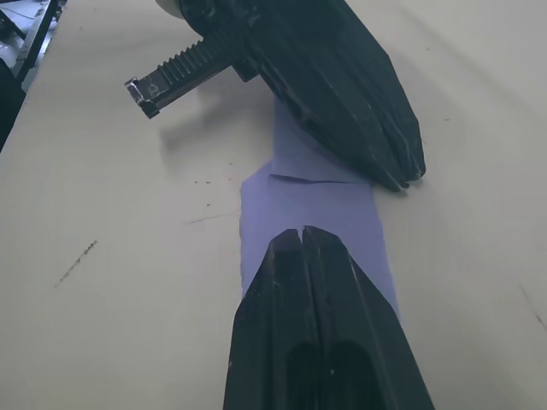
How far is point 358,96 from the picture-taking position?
102mm

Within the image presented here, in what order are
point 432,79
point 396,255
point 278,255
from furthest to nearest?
point 432,79
point 396,255
point 278,255

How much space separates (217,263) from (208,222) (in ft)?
0.05

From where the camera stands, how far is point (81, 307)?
95mm

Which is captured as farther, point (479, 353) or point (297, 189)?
point (297, 189)

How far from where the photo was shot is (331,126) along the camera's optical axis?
0.11 m

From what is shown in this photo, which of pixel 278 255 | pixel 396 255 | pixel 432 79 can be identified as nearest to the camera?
pixel 278 255

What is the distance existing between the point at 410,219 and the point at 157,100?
93 millimetres

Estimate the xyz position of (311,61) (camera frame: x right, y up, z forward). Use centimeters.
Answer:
(1.1, 4.3, 10.1)

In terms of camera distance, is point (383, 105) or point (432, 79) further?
point (432, 79)

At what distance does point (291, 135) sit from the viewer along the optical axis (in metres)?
0.13

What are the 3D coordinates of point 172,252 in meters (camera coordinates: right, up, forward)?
(-0.032, -0.016, 0.106)

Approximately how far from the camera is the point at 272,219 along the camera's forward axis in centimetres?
11.1

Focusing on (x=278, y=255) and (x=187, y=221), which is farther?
(x=187, y=221)

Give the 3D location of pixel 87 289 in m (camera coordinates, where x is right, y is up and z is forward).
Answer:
(-0.055, -0.026, 0.099)

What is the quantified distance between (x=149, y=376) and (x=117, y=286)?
28 mm

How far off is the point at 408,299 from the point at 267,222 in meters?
0.05

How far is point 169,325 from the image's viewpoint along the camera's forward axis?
0.09 m

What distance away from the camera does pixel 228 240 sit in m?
0.11

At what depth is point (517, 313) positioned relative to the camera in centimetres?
9.3

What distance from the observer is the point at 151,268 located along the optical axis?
102 millimetres

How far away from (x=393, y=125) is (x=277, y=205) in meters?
0.04
